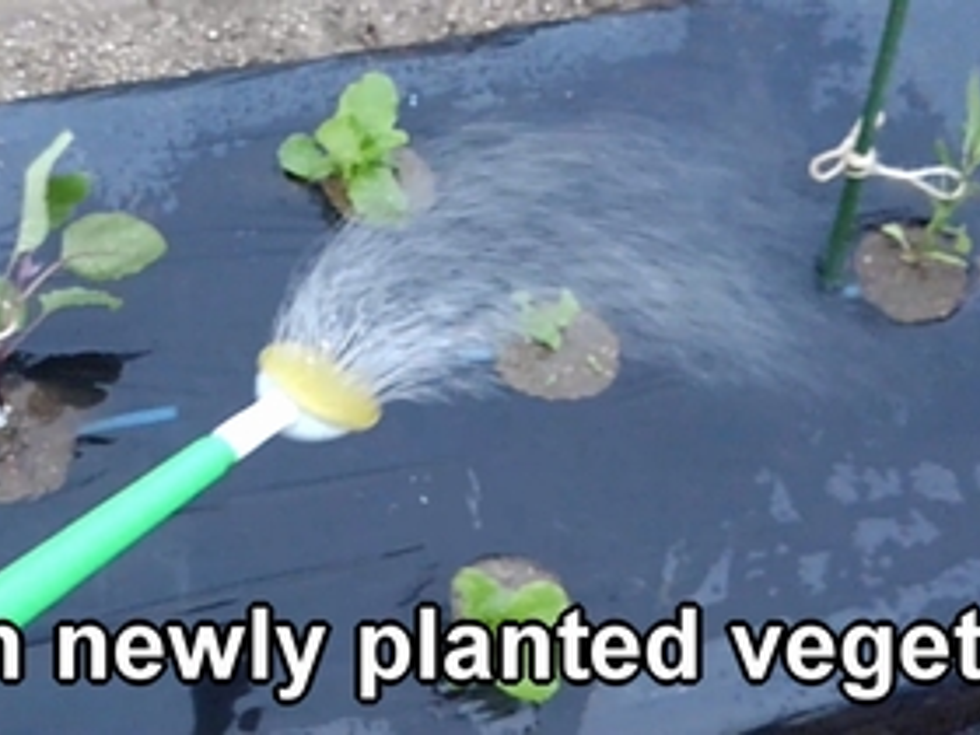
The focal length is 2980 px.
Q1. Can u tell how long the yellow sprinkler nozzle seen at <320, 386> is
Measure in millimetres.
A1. Approx. 89 mm

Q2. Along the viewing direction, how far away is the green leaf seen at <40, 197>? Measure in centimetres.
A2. Approx. 194.3 cm

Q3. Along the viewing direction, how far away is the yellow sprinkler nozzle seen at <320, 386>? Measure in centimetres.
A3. Approx. 197.4 cm

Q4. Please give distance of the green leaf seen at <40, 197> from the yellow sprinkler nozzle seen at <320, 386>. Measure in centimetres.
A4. Approx. 22.2 cm

